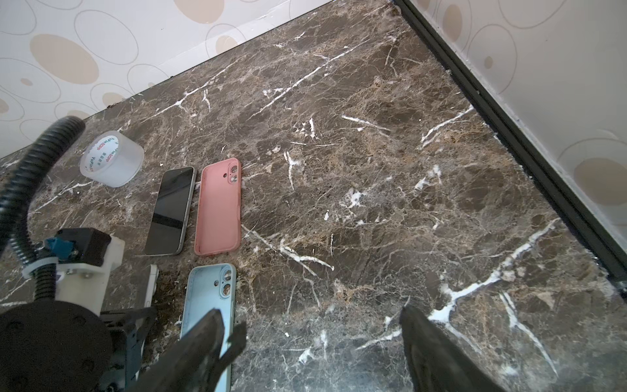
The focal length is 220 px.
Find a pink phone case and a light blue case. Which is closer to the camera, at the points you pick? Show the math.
Pink phone case: pixel (218, 232), depth ~ 34.5 cm
Light blue case: pixel (205, 297), depth ~ 31.1 cm
Comparison: 31.1 < 34.5
Closer: light blue case
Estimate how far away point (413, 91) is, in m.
0.354
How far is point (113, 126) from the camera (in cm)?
52.3
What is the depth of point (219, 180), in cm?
38.2
